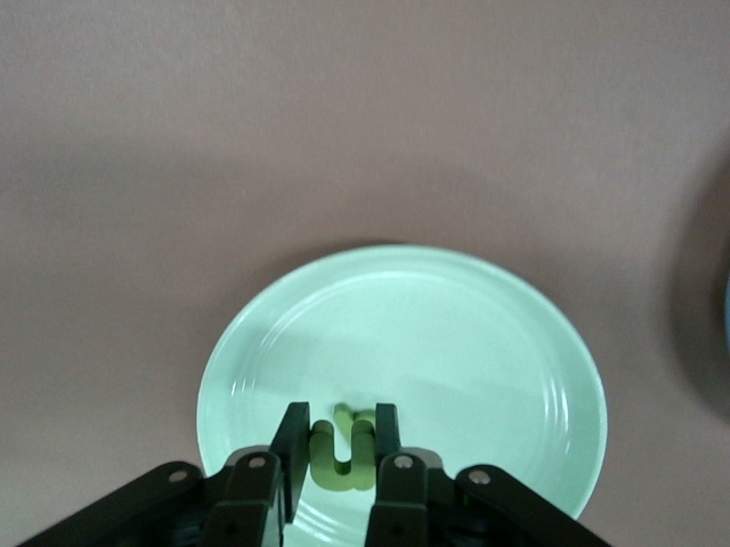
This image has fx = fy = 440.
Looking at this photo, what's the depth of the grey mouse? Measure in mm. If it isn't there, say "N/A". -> N/A
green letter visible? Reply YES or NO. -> YES
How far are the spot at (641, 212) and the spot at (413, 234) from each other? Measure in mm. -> 106 mm
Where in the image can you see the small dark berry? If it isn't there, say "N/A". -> N/A
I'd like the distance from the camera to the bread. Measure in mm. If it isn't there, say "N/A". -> N/A
